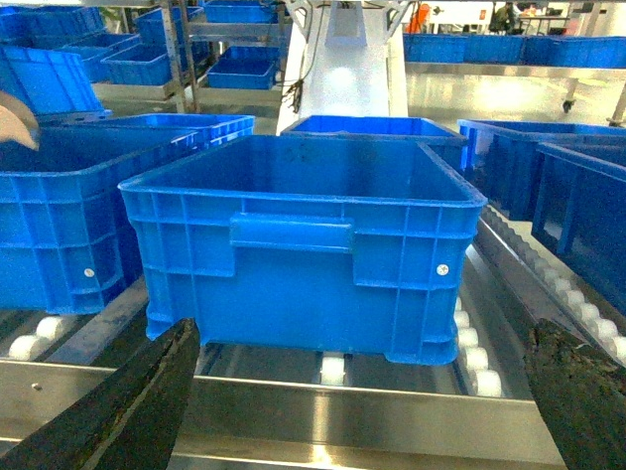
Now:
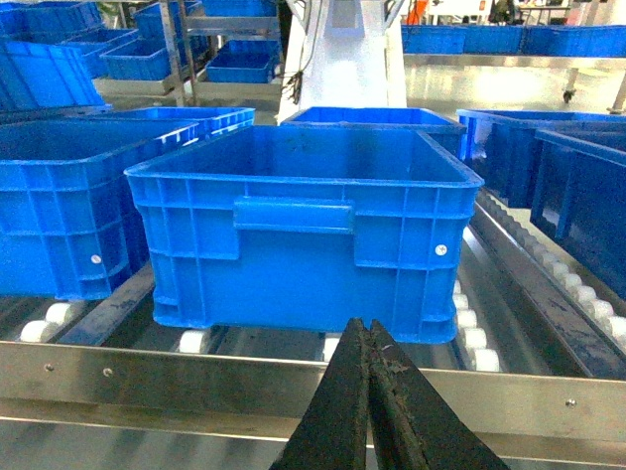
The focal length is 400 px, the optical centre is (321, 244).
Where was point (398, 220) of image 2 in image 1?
[399, 239]
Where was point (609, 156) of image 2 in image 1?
[612, 172]
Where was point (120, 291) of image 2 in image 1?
[113, 306]
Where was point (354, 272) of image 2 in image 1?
[353, 291]
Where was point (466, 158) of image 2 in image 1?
[467, 169]
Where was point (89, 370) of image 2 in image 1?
[78, 389]
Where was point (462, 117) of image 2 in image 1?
[463, 128]
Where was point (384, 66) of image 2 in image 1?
[386, 75]
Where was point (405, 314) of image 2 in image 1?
[404, 334]
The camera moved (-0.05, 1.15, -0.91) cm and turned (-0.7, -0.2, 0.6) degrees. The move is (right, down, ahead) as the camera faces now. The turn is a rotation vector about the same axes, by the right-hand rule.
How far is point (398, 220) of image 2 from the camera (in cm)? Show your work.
In image 1: (399, 239)
Lens distortion: small
Corrected for the turn = (399, 239) rotated by (0.7, 0.2, -0.6) degrees = (400, 233)
Shift in y = 233 - 220 = 13 px
Pixels from centre = 233 - 244 = -11 px
Depth = (focal length × move down - pixels from centre × move ahead) / shift = (400 × 1.15 - (-11) × (-0.91)) / 13 = (460 - 10.01) / 13 = 449.99 / 13 = 34.6 cm
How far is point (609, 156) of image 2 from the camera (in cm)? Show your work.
In image 1: (612, 172)
Lens distortion: small
Corrected for the turn = (612, 172) rotated by (0.7, 0.2, -0.6) degrees = (614, 164)
Shift in y = 164 - 156 = 8 px, too small to triangulate
Estimated depth ≈ 51.0 cm
